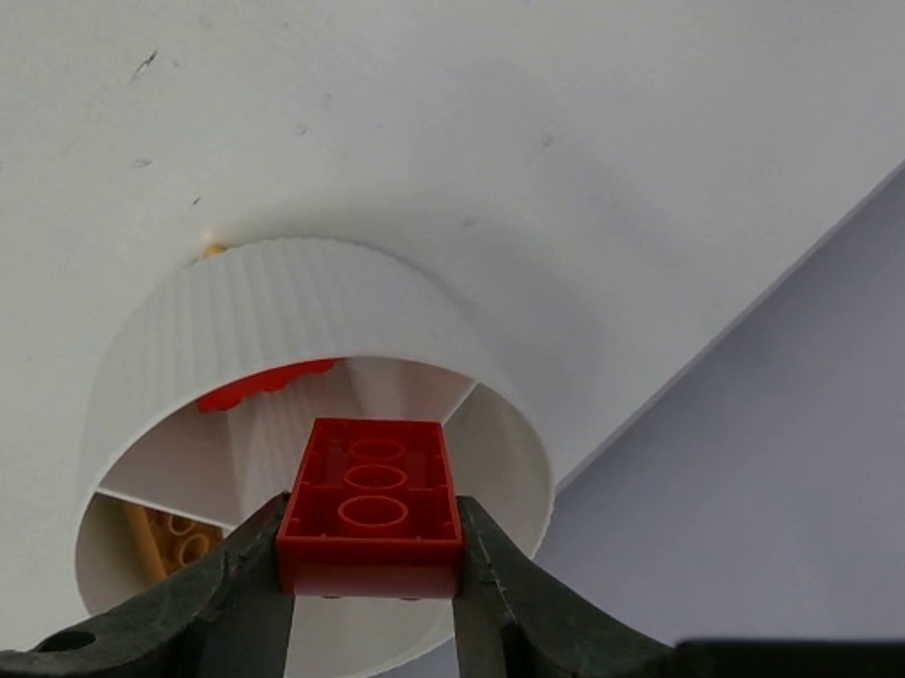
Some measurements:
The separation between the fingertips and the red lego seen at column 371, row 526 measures 2.9 cm.
